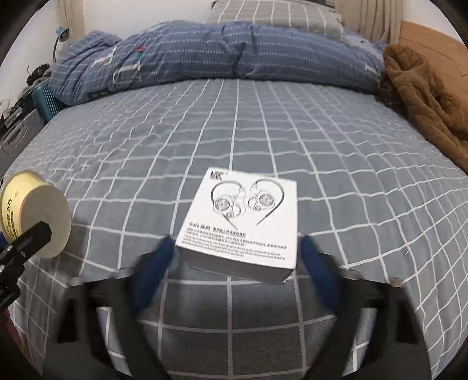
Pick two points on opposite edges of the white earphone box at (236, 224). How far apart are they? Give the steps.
True span ≈ 6.9 cm
Opposite edges: (186, 216), (297, 234)
Apparent span = √((297 − 186)² + (234 − 216)²) = 112 px
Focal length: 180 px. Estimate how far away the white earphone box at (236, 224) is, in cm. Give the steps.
Distance from the camera = focal length × true span / apparent span = 180 × 6.9 / 112 = 11.1 cm
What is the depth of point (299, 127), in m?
0.281
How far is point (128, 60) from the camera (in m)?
0.439
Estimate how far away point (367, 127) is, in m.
0.306
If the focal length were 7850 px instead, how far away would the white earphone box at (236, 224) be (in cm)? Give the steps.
Distance from the camera = focal length × true span / apparent span = 7850 × 6.9 / 112 = 483.6 cm
